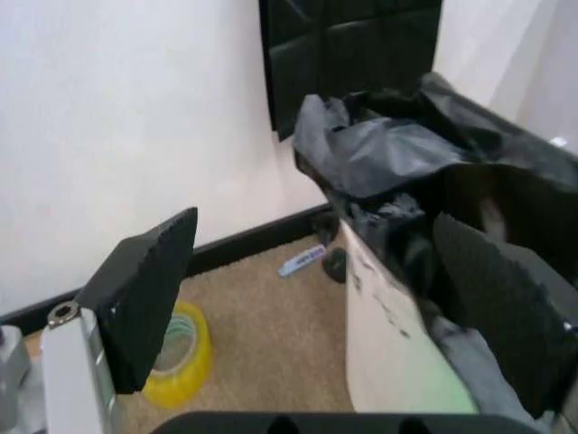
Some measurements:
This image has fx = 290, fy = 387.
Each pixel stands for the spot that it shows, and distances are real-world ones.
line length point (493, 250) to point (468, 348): 9.8 centimeters
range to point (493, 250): 9.2 centimeters
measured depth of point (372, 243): 23.5 centimeters
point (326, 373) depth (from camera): 47.6 centimeters
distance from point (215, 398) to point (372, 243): 34.8 centimeters
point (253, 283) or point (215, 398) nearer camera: point (215, 398)
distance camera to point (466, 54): 59.9 centimeters
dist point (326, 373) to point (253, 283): 19.6 centimeters
